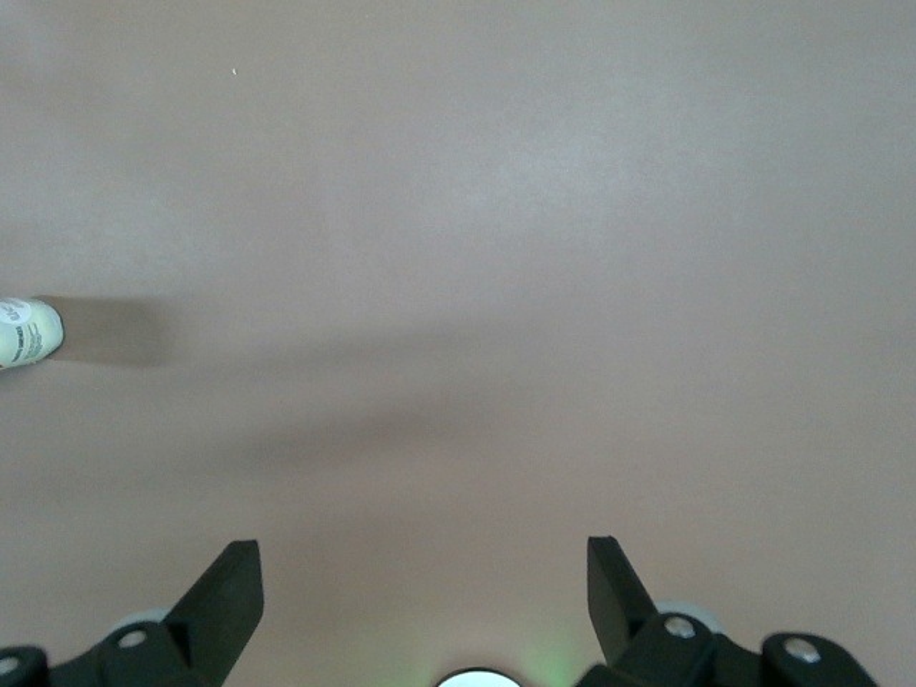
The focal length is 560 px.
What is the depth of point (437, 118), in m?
0.59
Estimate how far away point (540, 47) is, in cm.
57.5
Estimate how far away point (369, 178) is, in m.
0.60
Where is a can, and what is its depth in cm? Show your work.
Pixel: (30, 322)
Edges: (32, 299), (32, 362)
Size in the image = 362 - 299 = 63 px
Actual size: about 7.0 cm
Distance from the camera = focal length * actual size / size in the image = 560 * 7.0 / 63 = 62.2 cm
